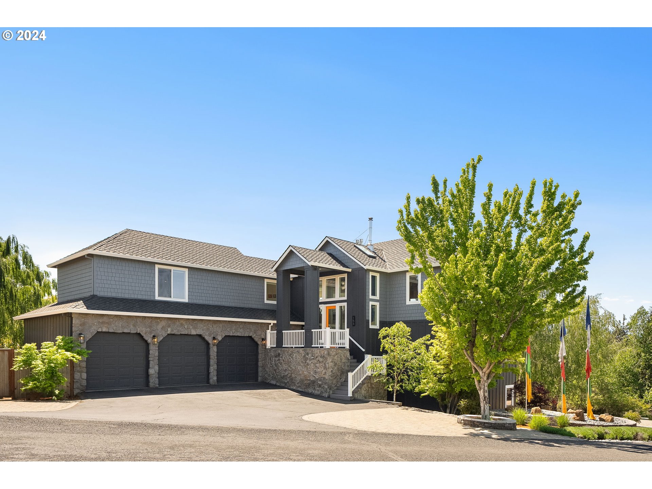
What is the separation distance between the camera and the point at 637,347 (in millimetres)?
29078

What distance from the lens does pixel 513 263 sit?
14.1 m

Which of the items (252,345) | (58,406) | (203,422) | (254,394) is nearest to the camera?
(203,422)

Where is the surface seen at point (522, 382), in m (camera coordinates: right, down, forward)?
(9.36, 6.59, 24.94)

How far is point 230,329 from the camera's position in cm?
2362

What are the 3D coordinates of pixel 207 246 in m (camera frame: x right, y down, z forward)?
(-6.09, 0.08, 27.03)

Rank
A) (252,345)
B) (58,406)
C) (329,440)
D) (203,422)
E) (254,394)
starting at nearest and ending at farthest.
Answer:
(329,440), (203,422), (58,406), (254,394), (252,345)

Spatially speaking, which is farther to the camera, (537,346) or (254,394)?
(537,346)

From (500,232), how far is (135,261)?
49.1 ft

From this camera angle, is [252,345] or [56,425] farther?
[252,345]

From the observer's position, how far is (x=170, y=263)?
75.4 ft

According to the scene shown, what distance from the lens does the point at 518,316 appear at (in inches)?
564

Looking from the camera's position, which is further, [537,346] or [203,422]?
[537,346]

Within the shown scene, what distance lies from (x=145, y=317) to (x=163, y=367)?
2.28m

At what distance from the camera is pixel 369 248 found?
87.6 feet

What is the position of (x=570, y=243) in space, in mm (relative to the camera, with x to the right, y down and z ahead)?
(6629, -14, 14203)

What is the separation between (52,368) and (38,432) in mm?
8049

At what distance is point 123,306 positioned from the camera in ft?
67.0

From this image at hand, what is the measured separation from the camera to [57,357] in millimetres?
17484

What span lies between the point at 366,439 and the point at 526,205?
26.3 ft

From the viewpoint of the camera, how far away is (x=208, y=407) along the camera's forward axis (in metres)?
16.2

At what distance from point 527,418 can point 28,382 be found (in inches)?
663

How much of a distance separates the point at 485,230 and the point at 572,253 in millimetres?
2346
